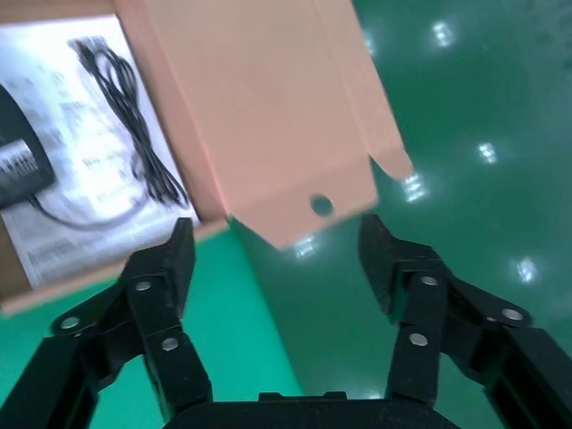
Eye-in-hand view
### Estimate the distance between the camera and pixel (x=318, y=72). [mm] Roughly is fine. Number only.
400

### Of the two, pixel (x=536, y=346) and pixel (x=166, y=63), which one is farther back?
pixel (x=166, y=63)

### Determine whether pixel (x=48, y=350) is located at a distance greater than 50 mm from the camera. Return a boolean.
true

### Judging from the image, how far is pixel (x=265, y=145) from pixel (x=131, y=372), in mm? Roughly is fine. Number only.
227

